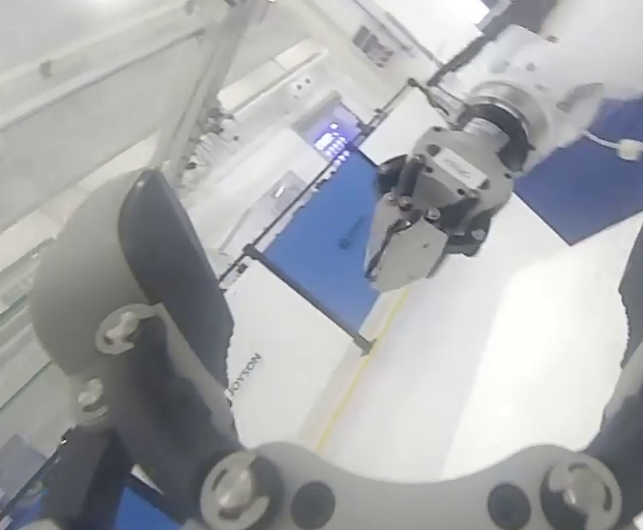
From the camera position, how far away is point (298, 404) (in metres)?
3.342

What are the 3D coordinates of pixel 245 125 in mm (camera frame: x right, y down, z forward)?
(-949, -1711, 5769)

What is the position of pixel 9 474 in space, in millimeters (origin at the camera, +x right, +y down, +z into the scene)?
(-2844, 1905, 5026)

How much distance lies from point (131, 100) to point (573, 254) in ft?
19.426

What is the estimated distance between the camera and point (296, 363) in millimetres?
3411

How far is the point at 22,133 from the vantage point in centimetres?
491.6

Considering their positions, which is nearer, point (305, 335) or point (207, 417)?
point (207, 417)

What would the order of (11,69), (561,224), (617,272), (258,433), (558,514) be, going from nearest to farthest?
(558,514), (617,272), (561,224), (258,433), (11,69)

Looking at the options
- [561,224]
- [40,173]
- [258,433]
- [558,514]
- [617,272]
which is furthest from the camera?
[40,173]

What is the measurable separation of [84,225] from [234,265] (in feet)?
11.249

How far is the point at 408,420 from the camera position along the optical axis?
94.67 inches

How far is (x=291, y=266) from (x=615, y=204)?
2959 millimetres

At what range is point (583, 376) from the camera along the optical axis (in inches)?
22.11

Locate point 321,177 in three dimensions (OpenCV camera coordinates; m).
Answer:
(-0.008, -0.761, 4.068)

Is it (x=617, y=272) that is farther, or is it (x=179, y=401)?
(x=617, y=272)

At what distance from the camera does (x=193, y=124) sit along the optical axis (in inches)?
226.51

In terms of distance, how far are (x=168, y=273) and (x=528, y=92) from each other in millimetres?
309

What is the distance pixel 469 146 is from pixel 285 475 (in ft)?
0.916

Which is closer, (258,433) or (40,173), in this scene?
(258,433)

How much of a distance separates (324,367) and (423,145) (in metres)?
3.301

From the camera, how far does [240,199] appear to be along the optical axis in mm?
5647

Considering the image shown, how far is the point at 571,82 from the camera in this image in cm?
30.9

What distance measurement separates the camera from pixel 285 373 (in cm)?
336.6
